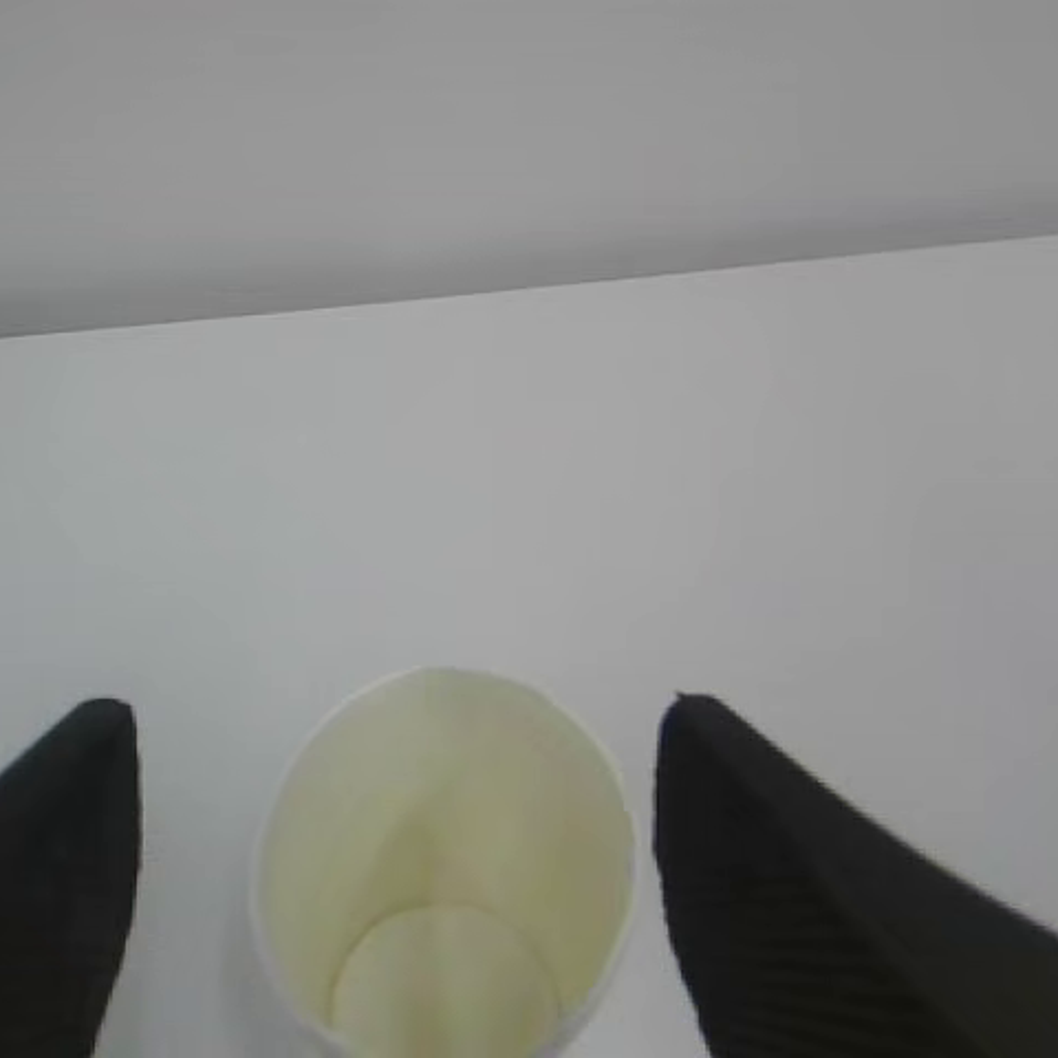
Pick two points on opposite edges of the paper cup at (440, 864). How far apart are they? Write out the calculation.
Physical size ≈ 6.4 cm
Opposite edges: (254, 864), (633, 864)
Size in the image = 633 − 254 = 379 px
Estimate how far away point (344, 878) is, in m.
0.230
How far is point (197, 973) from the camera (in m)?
0.258
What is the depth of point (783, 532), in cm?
35.5
